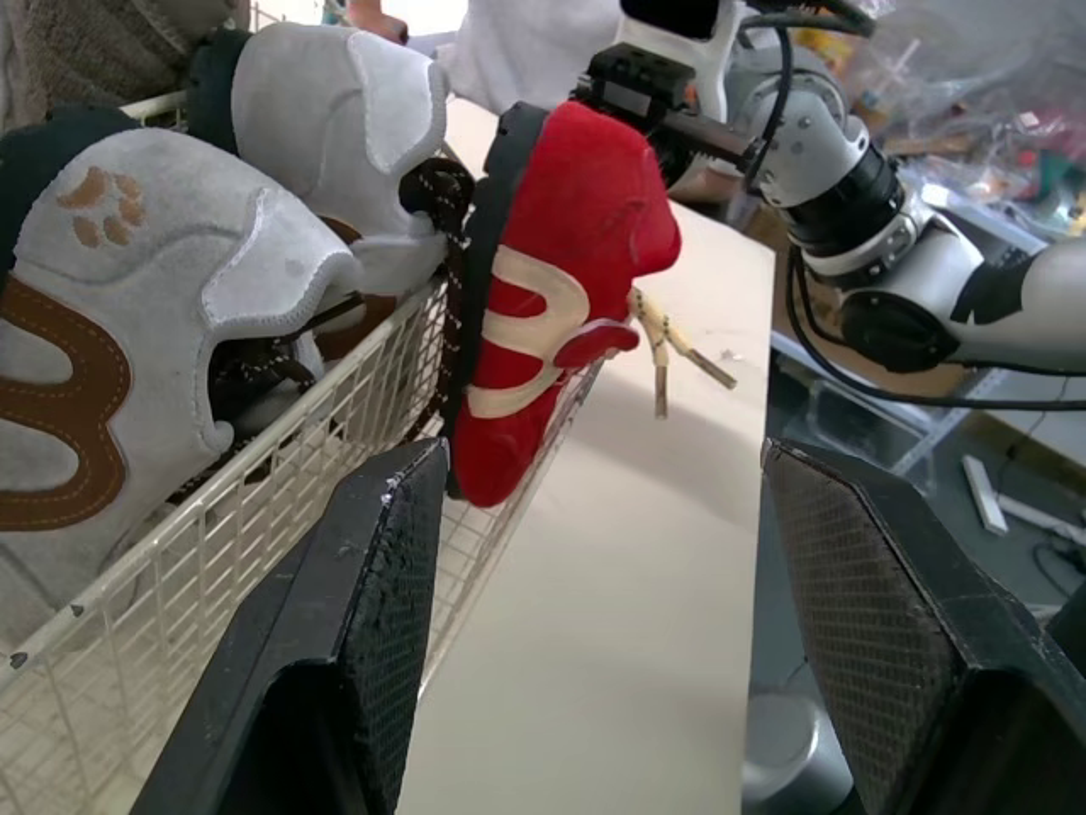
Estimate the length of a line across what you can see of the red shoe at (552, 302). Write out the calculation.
Physical span ~ 13.9 cm
Edges: (489, 505), (609, 120)
Span in pixels = sqrt((609 - 489)**2 + (505 - 120)**2) = 403 px
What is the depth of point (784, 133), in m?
0.333
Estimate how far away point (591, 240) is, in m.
0.195
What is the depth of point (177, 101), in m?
0.214
